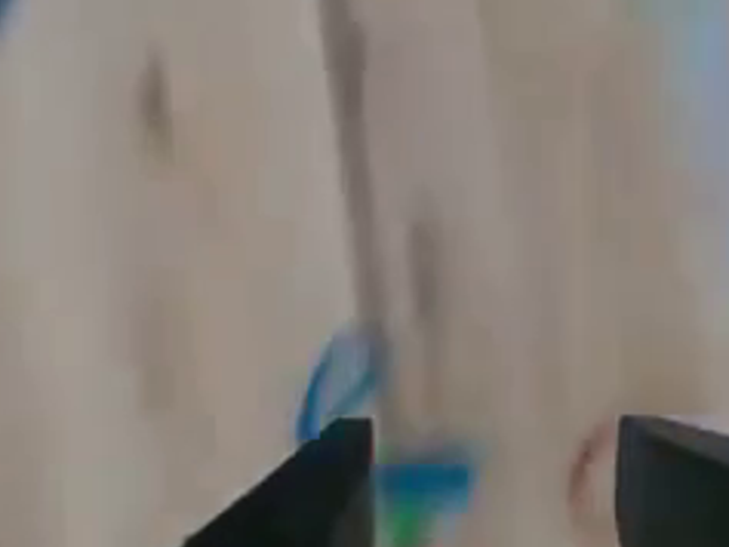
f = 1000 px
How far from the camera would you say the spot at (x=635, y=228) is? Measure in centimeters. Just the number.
26.3
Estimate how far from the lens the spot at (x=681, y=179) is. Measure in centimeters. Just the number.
26.2
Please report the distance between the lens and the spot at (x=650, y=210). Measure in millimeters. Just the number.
263
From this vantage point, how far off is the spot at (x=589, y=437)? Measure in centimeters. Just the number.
26.3
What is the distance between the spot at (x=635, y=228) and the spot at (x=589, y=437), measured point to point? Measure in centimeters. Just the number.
5.7
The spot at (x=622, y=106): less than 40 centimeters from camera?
yes
